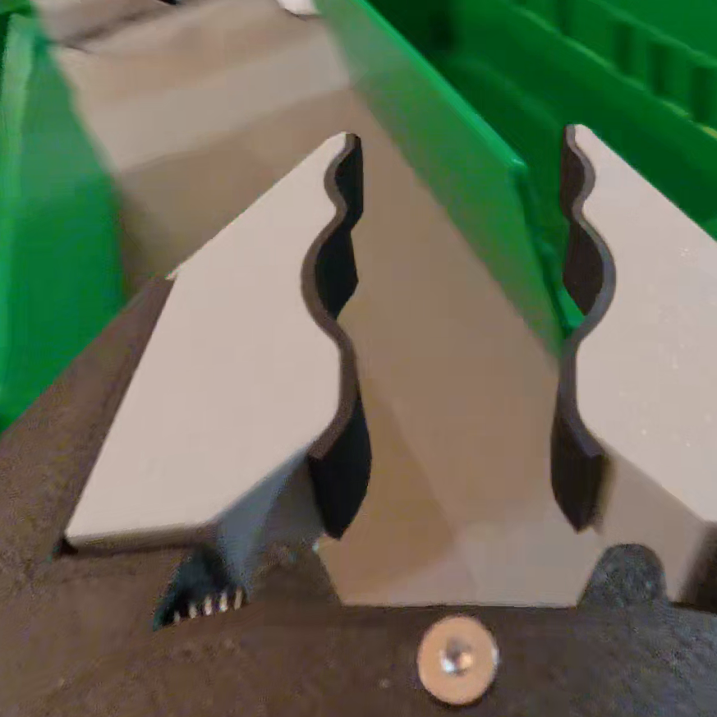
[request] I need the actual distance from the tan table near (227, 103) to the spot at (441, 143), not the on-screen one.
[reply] 25.2 centimeters.
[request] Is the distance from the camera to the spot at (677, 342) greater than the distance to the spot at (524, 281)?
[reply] No.
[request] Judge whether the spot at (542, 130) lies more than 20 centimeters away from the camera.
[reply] Yes.
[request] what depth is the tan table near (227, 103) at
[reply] 42.1 centimeters.
